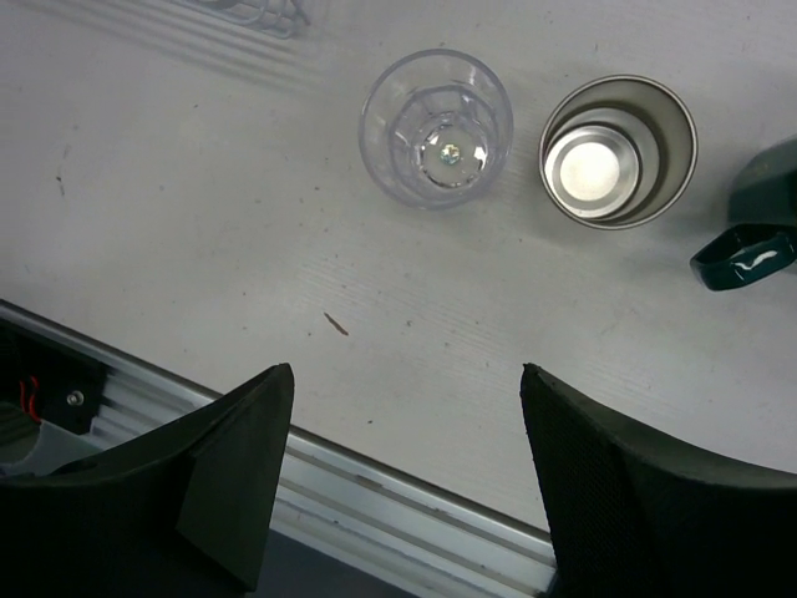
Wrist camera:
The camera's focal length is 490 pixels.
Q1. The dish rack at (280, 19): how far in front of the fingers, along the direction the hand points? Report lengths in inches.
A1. It's 12in.

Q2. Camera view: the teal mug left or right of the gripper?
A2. The answer is right.

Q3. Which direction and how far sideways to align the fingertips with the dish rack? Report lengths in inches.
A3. Probably 4in left.

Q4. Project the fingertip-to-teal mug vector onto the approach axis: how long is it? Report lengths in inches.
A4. That'd be 3in.

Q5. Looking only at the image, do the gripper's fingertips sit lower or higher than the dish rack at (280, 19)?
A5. The gripper's fingertips are lower in the image.

